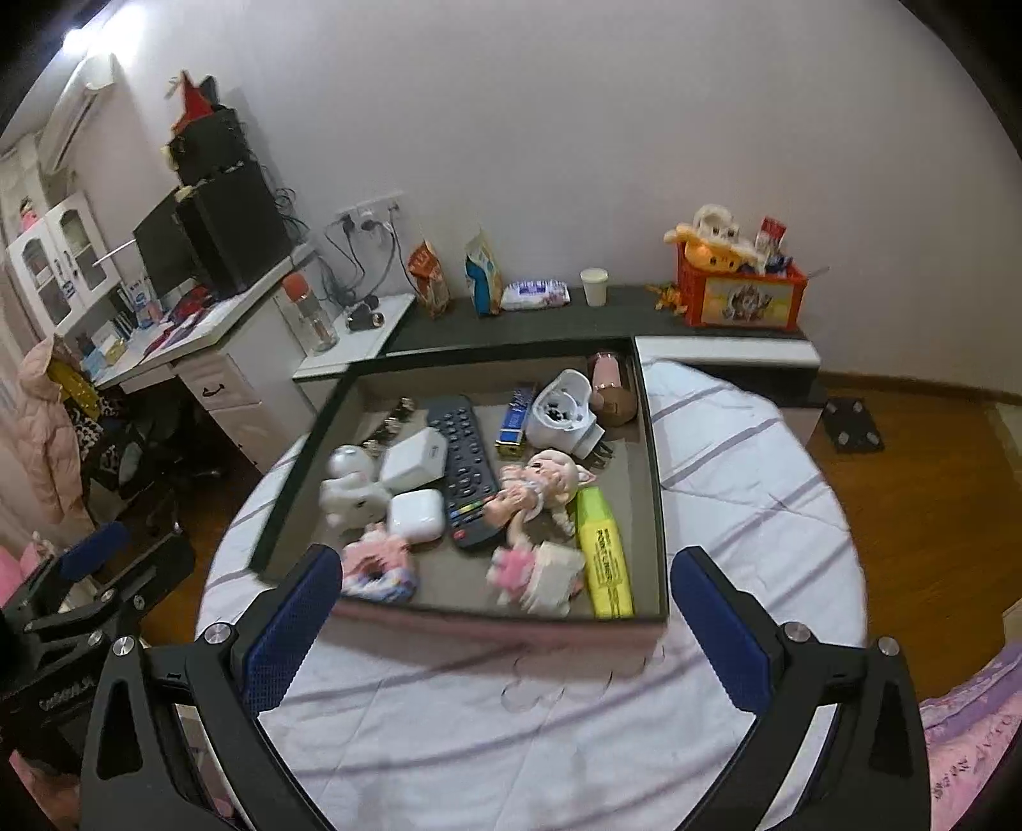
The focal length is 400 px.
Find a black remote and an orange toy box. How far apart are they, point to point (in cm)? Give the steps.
Black remote: pixel (470, 486), depth ≈ 29.5 cm
Orange toy box: pixel (761, 301), depth ≈ 78.4 cm
Offset across the image ≈ 76.4 cm
Depth offset = 78.4 - 29.5 = 48.9 cm
Distance = √(offset across the image² + depth offset²) = √(76.4² + 48.9²) = 90.7 cm
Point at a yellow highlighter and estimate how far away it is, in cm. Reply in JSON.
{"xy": [594, 520], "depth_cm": 25.2}
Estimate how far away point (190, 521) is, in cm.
134.3
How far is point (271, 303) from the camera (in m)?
0.96
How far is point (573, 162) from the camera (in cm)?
84.2
